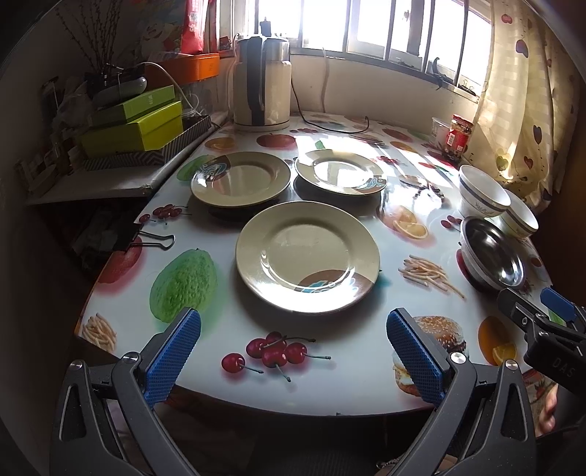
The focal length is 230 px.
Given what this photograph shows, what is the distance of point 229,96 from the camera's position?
0.607m

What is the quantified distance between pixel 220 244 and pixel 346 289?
5.67 inches

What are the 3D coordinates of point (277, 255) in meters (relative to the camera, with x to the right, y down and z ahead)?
(-0.014, 0.009, 0.232)

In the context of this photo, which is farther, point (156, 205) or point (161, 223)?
point (156, 205)

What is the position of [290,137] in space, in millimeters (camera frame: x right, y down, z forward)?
(-2, -238, 455)

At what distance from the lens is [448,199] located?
0.336 metres

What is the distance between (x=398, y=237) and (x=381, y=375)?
0.171m

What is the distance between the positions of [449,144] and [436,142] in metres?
0.080

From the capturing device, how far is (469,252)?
0.656 ft

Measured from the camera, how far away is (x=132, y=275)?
0.681ft

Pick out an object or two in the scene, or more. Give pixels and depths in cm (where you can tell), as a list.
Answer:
- steel bowl (493, 258)
- electric kettle (262, 84): 35.6 cm

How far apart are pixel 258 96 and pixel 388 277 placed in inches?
15.51

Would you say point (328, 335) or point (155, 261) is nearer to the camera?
point (328, 335)

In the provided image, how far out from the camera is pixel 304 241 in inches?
9.67

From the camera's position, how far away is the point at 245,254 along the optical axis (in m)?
0.221

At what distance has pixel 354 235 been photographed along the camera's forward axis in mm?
247

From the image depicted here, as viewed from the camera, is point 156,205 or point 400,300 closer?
point 400,300

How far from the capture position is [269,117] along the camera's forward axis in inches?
17.97
